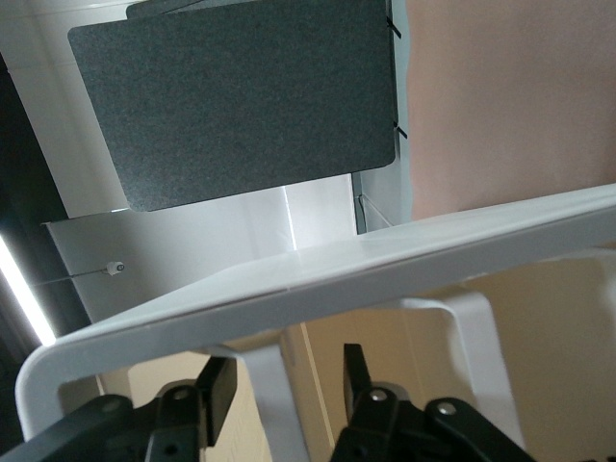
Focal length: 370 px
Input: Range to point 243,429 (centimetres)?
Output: 18.8 centimetres.
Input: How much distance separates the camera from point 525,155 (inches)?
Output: 12.5 inches.
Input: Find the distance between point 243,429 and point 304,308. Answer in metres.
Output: 0.114 metres.
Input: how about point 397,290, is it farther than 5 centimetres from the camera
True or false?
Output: True.
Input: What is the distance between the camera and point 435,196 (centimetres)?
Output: 51.4 centimetres.
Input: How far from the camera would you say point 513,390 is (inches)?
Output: 6.5 inches.
